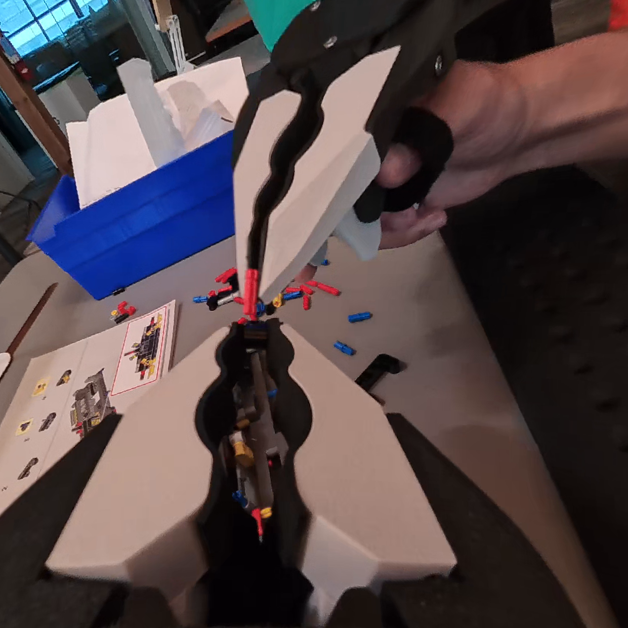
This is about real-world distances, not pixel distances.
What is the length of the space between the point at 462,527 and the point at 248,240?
0.11 meters

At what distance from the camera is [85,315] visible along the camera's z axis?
47.3 centimetres

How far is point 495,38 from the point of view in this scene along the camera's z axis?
0.96 metres

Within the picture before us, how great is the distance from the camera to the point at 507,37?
3.067 feet

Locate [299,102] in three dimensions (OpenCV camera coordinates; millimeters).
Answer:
(-8, -82, 180)

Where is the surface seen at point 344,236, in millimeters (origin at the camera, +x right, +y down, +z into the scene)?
(10, -29, 169)

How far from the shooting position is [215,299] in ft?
1.28

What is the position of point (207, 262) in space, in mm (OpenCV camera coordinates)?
(-126, -55, 467)

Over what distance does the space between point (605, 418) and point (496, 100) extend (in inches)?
5.75

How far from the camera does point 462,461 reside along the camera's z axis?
21.4 centimetres

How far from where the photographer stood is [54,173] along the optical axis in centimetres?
479.6

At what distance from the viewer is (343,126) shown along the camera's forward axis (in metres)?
0.15

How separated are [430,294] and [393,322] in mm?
35

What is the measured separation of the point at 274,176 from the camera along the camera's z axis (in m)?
0.16

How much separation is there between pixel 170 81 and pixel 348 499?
1.892 ft

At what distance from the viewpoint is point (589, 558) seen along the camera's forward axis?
0.543 ft

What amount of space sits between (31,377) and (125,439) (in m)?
0.42
